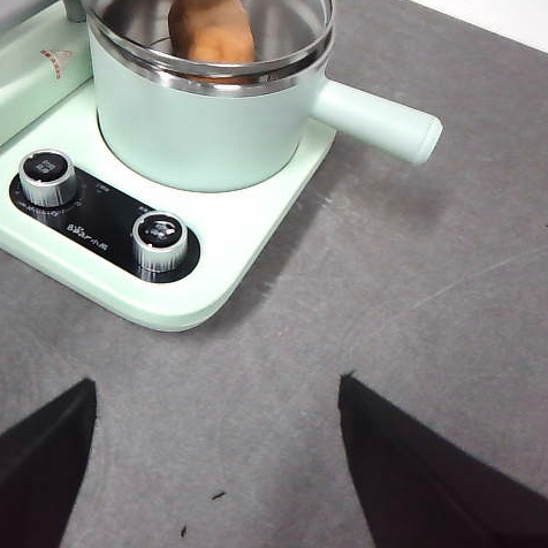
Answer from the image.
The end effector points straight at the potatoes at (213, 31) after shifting 0.1 in to the left and 3.7 in up.
